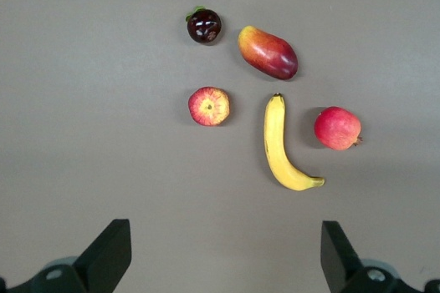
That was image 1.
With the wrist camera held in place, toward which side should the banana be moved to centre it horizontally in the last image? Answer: Left.
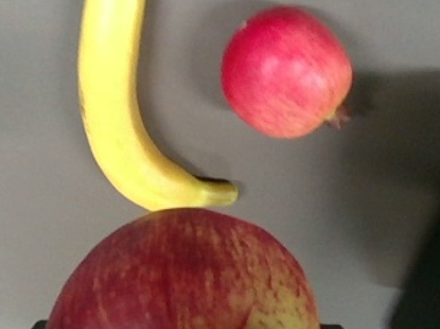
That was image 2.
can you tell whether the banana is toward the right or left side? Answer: Left.
